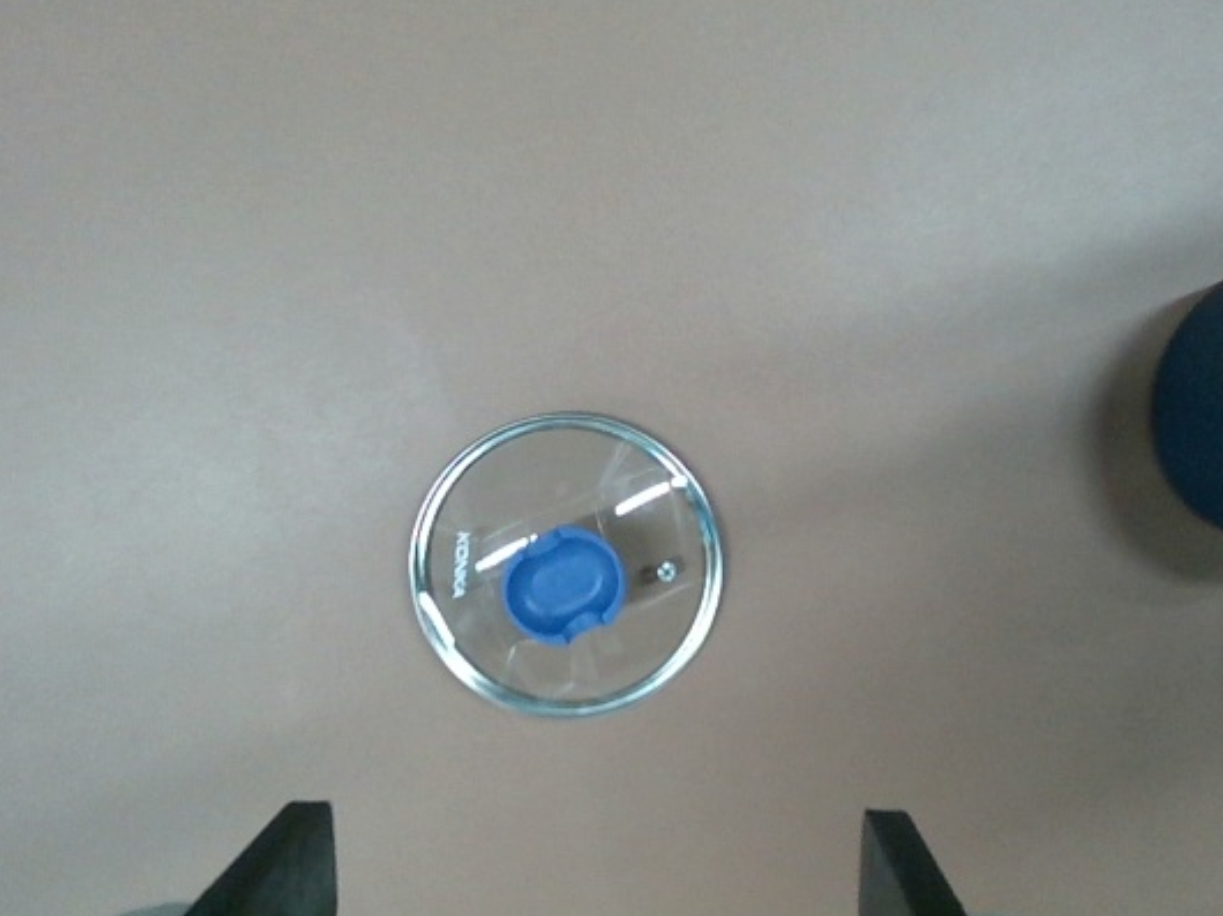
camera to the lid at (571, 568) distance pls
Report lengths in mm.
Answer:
450 mm
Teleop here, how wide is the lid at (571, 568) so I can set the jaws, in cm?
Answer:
17.2 cm
